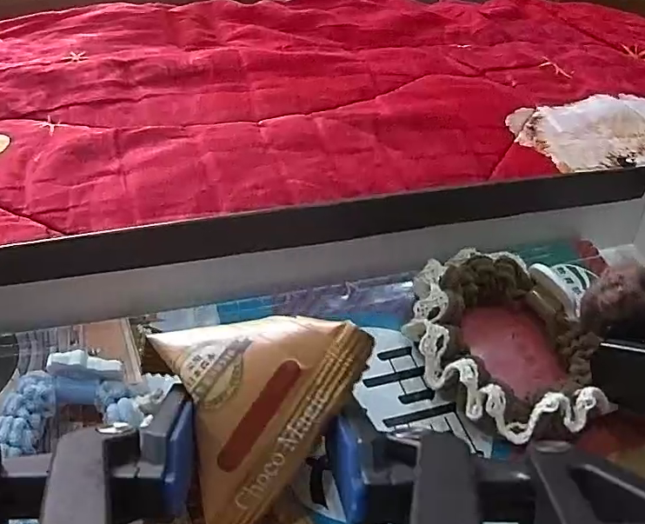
depth of the point at column 631, row 393
(Unit: meters) Round it. -> about 0.17 metres
Does the point at column 23, row 322 lie farther from the camera than the point at column 485, row 36? -> no
Distance between the point at column 349, row 408 and the point at column 23, row 322 please
(Unit: meters) Round it. -> about 0.12 metres
The point at column 428, row 219 is how far from the point at column 485, row 36, in meters? Round it. -> about 0.32 metres
Tell me which of the point at column 349, row 408 and the point at column 506, row 144 is more distant from the lens. -> the point at column 506, row 144
